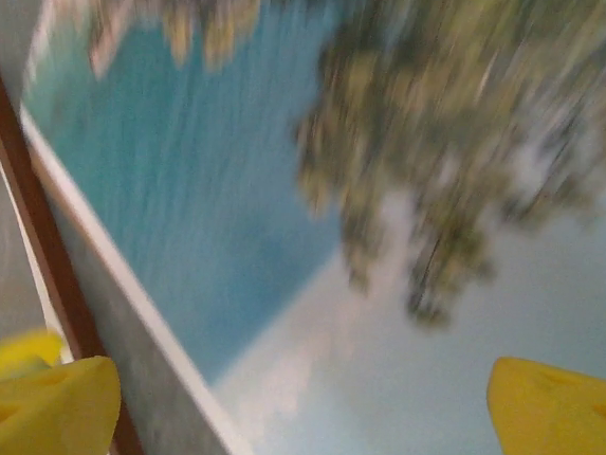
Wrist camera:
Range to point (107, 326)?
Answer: 0.288m
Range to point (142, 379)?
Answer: 0.273m
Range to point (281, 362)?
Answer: 0.195m
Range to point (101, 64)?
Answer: 0.239m
